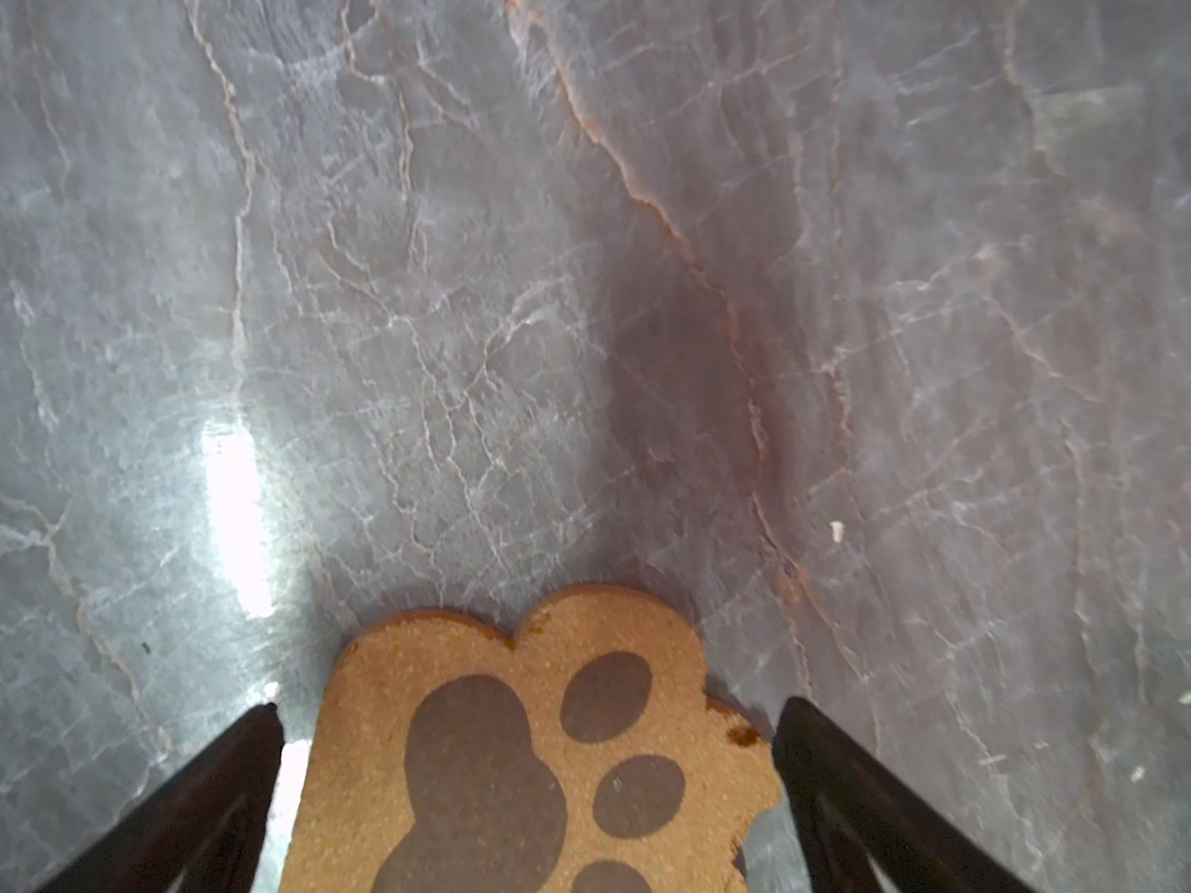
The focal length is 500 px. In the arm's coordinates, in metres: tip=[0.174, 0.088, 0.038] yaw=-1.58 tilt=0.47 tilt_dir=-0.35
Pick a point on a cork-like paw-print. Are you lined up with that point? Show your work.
Cork-like paw-print: at (486, 795)
Spot straight below the gripper: (504, 663)
Gap right in the image ≈ -0.005 m
Gap up in the image ≈ -0.030 m
Image right, in the arm's axes = (cos(yaw), sin(yaw)) = (cos(-1.58), sin(-1.58)) = (-0.009, -1.000)
Image up, in the arm's axes = (-sin(yaw), cos(yaw)) = (1.000, -0.009)
Move = gap right * image right + gap up * image up = -0.005 * (-0.009, -1.000) + (-0.030) * (1.000, -0.009) = (-0.030, 0.005) m
Goal = tip + move = (0.174, 0.088) + (-0.030, 0.005) = (0.144, 0.093) m
Length of the move = sqrt((-0.030)^2 + 0.005^2) = 0.030 m
Lined up (within 0.02 m)? 0.030 >= 0.02, so no
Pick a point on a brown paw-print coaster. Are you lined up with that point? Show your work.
Brown paw-print coaster: at (536, 760)
Spot straight below the gripper: (504, 663)
Gap right in the image ≈ 0.007 m
Gap up in the image ≈ -0.023 m
Image right, in the arm's axes = (cos(yaw), sin(yaw)) = (cos(-1.58), sin(-1.58)) = (-0.009, -1.000)
Image up, in the arm's axes = (-sin(yaw), cos(yaw)) = (1.000, -0.009)
Move = gap right * image right + gap up * image up = 0.007 * (-0.009, -1.000) + (-0.023) * (1.000, -0.009) = (-0.023, -0.007) m
Goal = tip + move = (0.174, 0.088) + (-0.023, -0.007) = (0.151, 0.081) m
Length of the move = sqrt((-0.023)^2 + (-0.007)^2) = 0.024 m
Lined up (within 0.02 m)? 0.024 >= 0.02, so no
